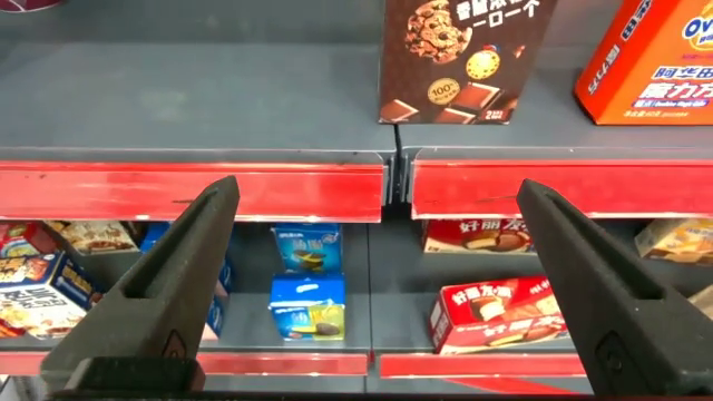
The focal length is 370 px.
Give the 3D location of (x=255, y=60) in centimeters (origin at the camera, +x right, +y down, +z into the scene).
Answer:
(-8.4, -11.8, 30.8)

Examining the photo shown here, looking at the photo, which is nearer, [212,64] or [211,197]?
[211,197]

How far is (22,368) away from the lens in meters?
0.53

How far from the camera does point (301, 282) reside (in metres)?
0.49

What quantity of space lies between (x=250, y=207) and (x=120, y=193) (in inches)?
3.34

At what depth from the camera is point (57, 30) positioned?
34.2 cm

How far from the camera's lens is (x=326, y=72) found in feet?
0.97

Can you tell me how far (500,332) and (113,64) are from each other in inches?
21.25

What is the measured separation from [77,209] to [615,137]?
0.36 meters

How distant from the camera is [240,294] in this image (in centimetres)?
61.1

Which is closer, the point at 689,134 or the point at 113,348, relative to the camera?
the point at 113,348

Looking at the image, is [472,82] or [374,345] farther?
[374,345]

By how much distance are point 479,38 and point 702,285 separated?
0.72 m

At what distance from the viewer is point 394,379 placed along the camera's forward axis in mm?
593

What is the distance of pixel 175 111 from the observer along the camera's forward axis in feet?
0.87

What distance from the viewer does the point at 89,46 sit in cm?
32.5

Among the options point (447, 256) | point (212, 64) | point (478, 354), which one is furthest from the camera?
point (447, 256)

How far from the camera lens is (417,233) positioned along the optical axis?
2.241ft

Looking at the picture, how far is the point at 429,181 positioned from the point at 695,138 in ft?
0.59

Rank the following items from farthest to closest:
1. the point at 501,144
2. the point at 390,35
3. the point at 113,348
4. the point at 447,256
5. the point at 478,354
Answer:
the point at 447,256
the point at 478,354
the point at 501,144
the point at 390,35
the point at 113,348

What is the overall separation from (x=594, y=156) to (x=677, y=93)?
0.06m

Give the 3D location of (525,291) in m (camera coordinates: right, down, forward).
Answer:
(0.232, 0.125, 0.493)

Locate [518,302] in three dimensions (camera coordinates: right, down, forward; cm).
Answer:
(21.9, 13.8, 48.5)
